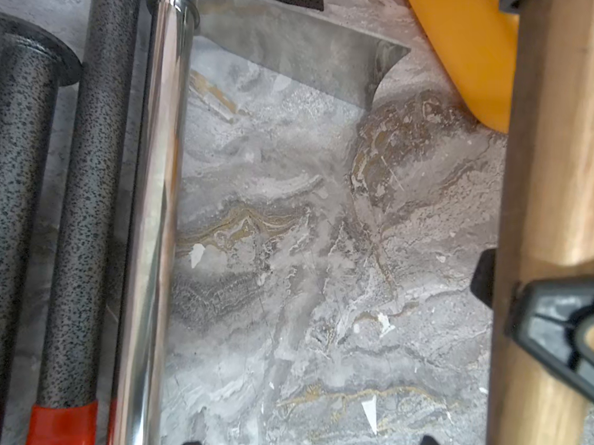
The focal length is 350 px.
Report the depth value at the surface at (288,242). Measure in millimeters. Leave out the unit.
207

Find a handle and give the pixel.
(562,148)

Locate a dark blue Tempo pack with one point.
no dark blue Tempo pack in this image

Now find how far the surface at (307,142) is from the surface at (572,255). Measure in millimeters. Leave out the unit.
165

